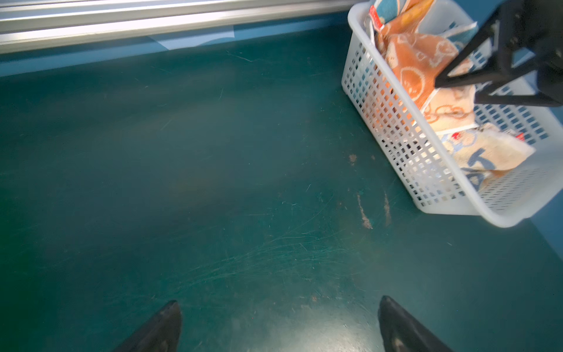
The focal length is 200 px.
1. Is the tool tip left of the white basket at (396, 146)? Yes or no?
Yes.
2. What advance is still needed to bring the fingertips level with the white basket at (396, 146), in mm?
The white basket at (396, 146): 240 mm.
